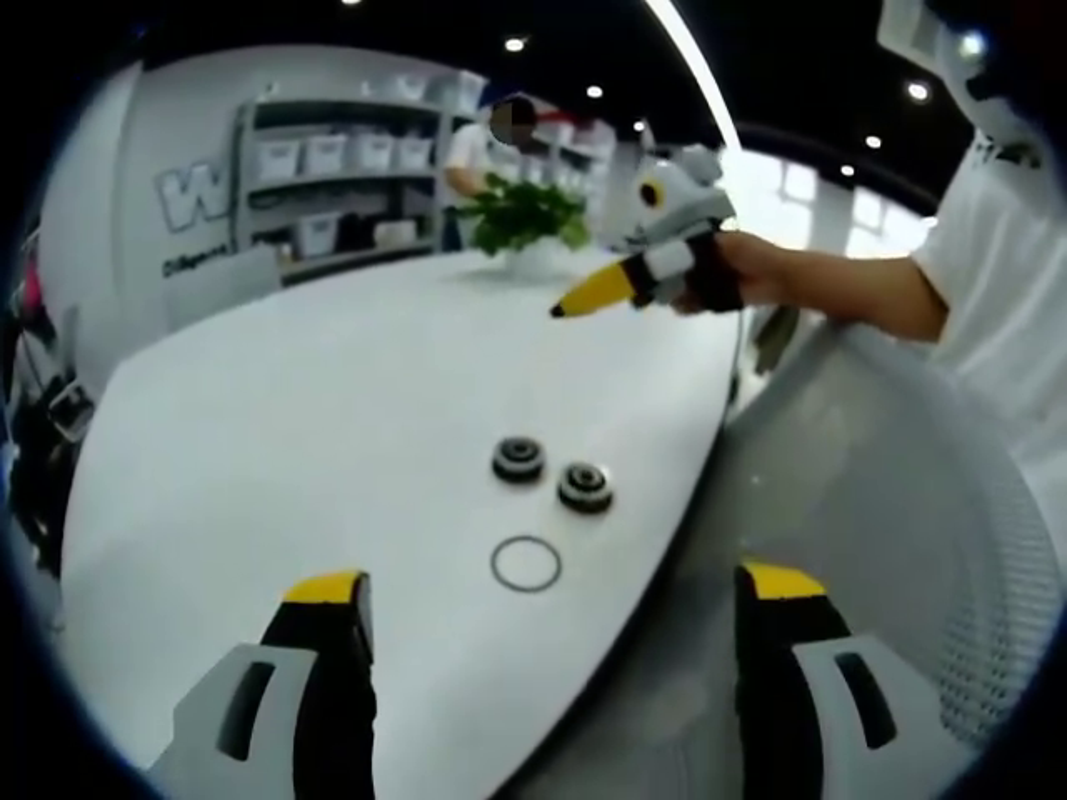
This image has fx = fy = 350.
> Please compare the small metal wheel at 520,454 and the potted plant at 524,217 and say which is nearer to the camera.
small metal wheel
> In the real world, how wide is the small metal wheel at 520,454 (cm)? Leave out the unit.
4.0
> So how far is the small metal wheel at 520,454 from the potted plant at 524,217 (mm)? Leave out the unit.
741
